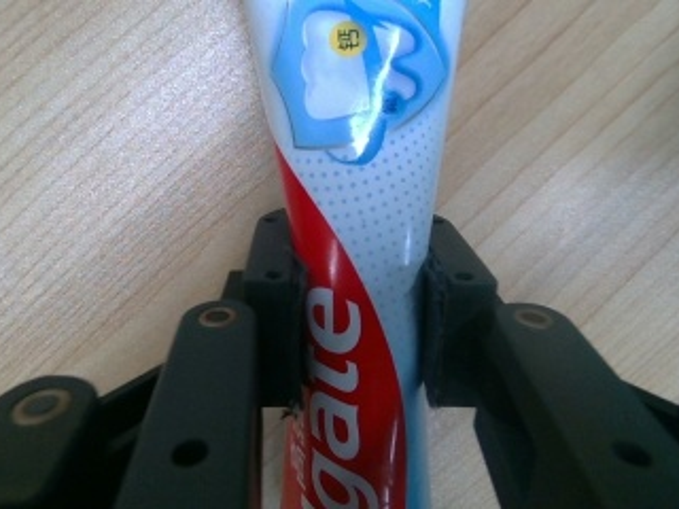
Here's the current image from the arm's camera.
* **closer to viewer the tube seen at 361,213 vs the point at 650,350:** The tube seen at 361,213
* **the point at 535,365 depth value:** 6.5 cm
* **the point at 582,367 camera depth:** 6.5 cm
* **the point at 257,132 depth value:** 10.7 cm
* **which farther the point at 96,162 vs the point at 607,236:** The point at 607,236
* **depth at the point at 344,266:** 8.0 cm
